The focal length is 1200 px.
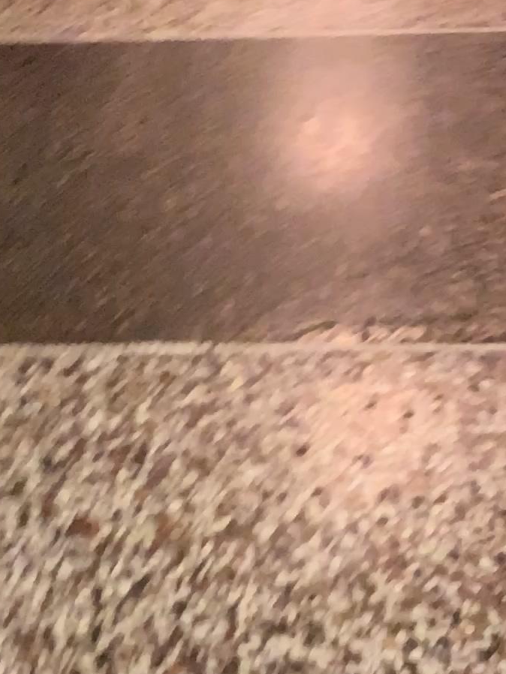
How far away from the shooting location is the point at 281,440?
4.95 ft

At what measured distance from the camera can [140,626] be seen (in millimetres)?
1330

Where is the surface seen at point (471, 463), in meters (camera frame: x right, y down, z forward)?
(0.27, 0.16, 1.48)

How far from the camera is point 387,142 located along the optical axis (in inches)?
76.2

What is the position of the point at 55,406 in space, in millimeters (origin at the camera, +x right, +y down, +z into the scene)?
(-259, 91, 1561)

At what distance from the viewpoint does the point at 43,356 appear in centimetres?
162

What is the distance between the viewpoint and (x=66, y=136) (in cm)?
197

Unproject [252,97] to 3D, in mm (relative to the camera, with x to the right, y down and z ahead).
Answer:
(-2, -398, 2039)

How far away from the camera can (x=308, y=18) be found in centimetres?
221

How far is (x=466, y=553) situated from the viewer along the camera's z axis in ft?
4.54

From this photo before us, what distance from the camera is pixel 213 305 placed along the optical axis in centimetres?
168

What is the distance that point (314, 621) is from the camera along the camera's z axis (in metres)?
1.33
